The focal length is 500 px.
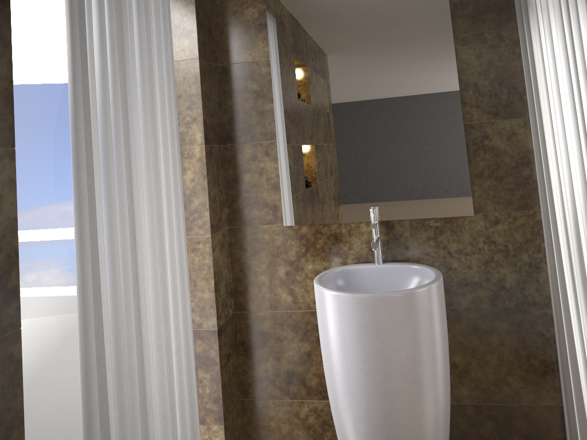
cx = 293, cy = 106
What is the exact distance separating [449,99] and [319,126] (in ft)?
1.76

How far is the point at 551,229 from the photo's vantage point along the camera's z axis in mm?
1872

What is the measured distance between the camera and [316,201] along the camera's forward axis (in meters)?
2.07

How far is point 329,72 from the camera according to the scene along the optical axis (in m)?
2.10

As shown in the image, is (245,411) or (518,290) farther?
(245,411)

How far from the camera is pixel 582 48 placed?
1870 millimetres

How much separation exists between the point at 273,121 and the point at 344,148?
12.9 inches

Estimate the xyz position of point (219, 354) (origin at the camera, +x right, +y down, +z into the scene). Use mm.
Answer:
(-287, 960, 1916)

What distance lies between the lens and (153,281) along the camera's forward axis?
1.42m

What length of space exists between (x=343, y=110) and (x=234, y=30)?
608mm

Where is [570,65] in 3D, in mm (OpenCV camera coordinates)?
(1064, -158, 1901)

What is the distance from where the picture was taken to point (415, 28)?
6.68ft

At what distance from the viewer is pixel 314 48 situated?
2121 mm

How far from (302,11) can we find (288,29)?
0.10 metres

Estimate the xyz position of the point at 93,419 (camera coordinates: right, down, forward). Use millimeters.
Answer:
(-437, 687, 1084)

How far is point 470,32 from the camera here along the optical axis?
78.6 inches

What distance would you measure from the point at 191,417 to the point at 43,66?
1.43m

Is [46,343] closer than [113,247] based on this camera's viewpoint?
No

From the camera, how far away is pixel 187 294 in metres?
1.58

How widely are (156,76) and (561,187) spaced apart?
4.99 ft

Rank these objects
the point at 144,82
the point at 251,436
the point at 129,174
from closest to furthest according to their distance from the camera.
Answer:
the point at 129,174, the point at 144,82, the point at 251,436

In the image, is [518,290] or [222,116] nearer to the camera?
[518,290]

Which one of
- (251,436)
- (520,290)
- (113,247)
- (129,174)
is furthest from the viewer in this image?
(251,436)
